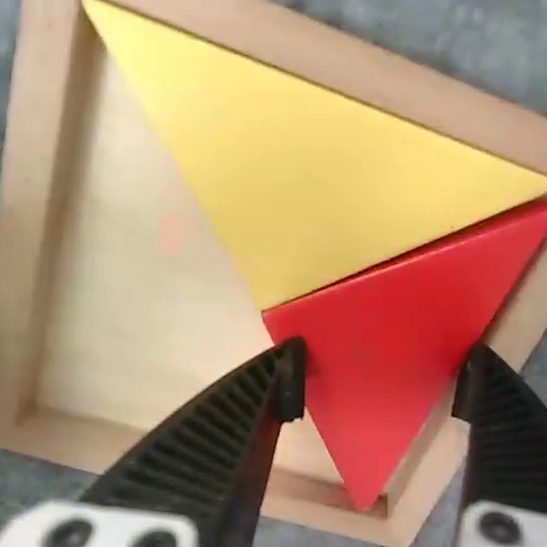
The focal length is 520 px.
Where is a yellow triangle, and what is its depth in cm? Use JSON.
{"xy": [317, 185], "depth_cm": 11.0}
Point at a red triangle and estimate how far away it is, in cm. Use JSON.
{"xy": [390, 331], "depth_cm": 12.3}
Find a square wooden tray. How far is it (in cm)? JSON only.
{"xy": [122, 310], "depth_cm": 12.8}
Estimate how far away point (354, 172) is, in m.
0.109
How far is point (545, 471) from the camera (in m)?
0.085
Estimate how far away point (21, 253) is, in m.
0.119
